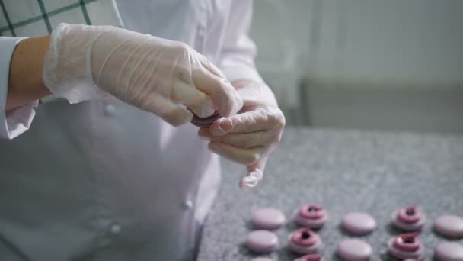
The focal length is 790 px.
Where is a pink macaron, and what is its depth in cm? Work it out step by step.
Pixel: (408, 219)
Opposite edges: (391, 217), (425, 220)
Span in pixels = √((425 - 391)² + (220 - 217)²) = 34 px
Real span ≈ 4.0 cm
Depth = focal length · real span / span in pixels = 790 · 4.0 / 34 = 92.9 cm
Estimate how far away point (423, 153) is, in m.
1.14
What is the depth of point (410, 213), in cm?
94.1
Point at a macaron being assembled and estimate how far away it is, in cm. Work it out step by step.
Pixel: (304, 241)
Opposite edges: (288, 239), (322, 243)
Span in pixels = √((322 - 288)² + (243 - 239)²) = 34 px
Real span ≈ 3.9 cm
Depth = focal length · real span / span in pixels = 790 · 3.9 / 34 = 90.6 cm
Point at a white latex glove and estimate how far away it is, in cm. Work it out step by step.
Pixel: (135, 72)
Opposite edges: (47, 53), (239, 98)
Span in pixels = √((239 - 47)² + (98 - 53)²) = 197 px
Real span ≈ 18.0 cm
Depth = focal length · real span / span in pixels = 790 · 18.0 / 197 = 72.2 cm
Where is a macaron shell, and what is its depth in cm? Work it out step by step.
Pixel: (407, 225)
Opposite edges: (391, 220), (423, 225)
Span in pixels = √((423 - 391)² + (225 - 220)²) = 32 px
Real span ≈ 3.9 cm
Depth = focal length · real span / span in pixels = 790 · 3.9 / 32 = 96.3 cm
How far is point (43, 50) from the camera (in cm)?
73.3
